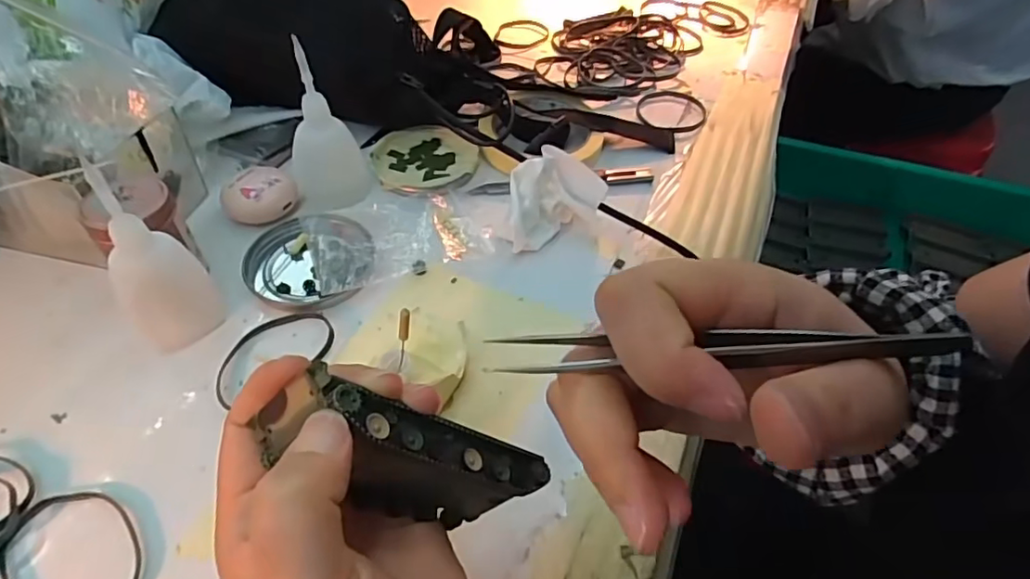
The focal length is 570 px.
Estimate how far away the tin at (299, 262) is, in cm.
36.6
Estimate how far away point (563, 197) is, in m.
0.362
